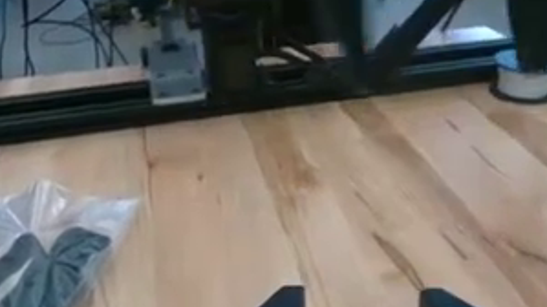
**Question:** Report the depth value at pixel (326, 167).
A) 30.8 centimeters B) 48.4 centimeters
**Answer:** B)

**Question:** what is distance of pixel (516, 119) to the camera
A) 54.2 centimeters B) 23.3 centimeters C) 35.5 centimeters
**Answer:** A)

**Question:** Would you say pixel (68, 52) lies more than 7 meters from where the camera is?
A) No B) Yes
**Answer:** A)

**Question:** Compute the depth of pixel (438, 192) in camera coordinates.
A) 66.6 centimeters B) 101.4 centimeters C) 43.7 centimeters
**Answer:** C)

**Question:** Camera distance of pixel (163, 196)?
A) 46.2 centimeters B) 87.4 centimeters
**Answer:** A)

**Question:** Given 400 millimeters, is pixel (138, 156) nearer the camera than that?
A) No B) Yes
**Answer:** A)

